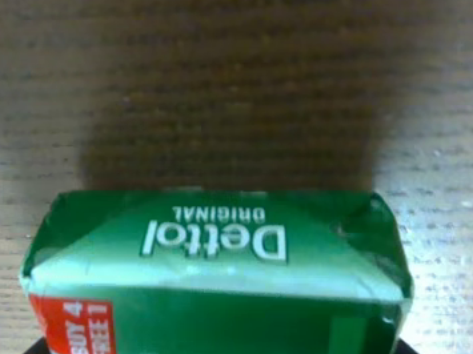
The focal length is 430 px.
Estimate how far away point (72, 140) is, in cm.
7.3
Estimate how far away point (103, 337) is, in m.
0.06
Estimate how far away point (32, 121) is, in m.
0.07
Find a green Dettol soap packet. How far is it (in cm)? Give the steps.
Location: (220, 298)
Endpoints: (31, 302), (409, 302)
Size in the image = 409 - 31 = 378 px
True size ≈ 5.3 cm
Distance = focal length · true size / size in the image = 430 · 5.3 / 378 = 6.0 cm
